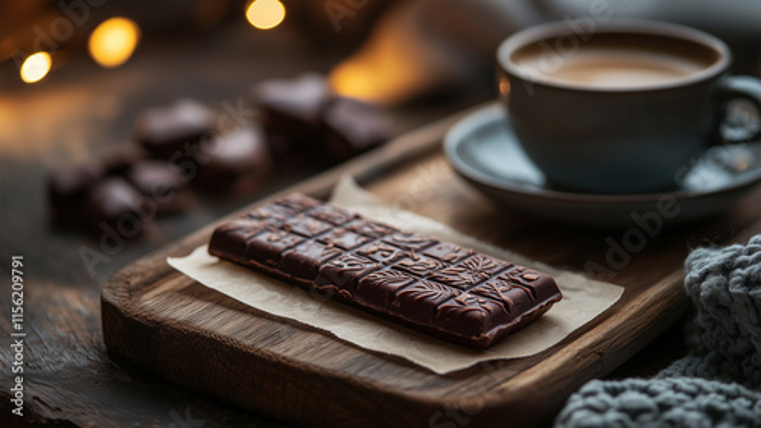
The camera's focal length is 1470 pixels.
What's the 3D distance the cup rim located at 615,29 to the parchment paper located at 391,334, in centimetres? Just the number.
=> 20.9
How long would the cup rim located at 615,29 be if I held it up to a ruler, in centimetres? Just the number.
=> 10.3
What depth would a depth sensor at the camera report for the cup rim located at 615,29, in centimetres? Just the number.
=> 66.4
